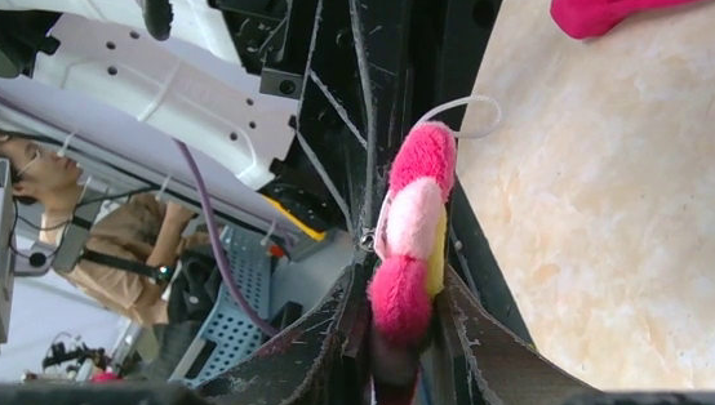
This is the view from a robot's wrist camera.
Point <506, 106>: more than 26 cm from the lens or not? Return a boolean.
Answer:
True
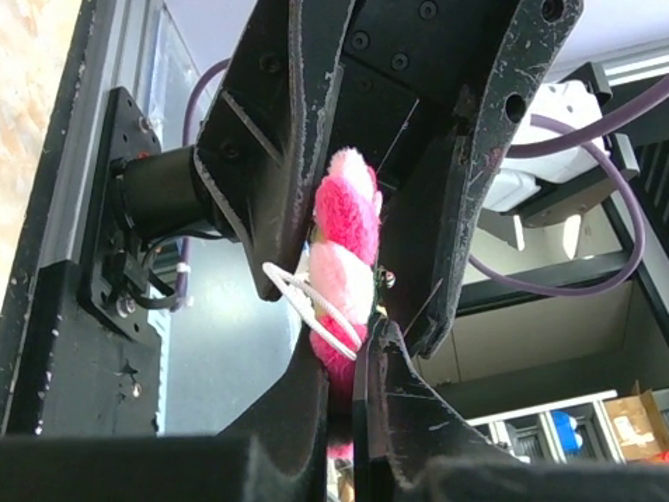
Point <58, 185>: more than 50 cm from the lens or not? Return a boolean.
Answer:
False
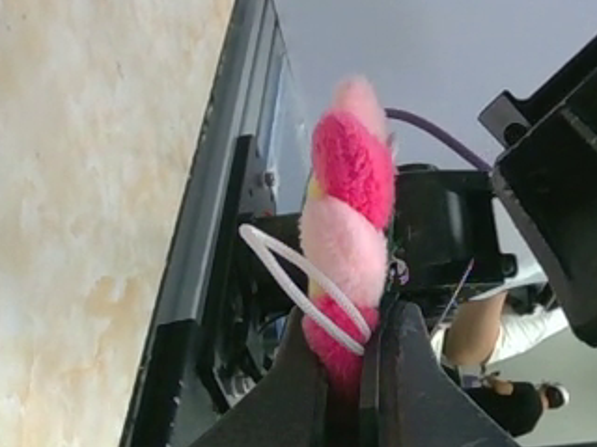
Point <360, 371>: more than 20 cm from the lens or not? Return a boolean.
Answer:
False
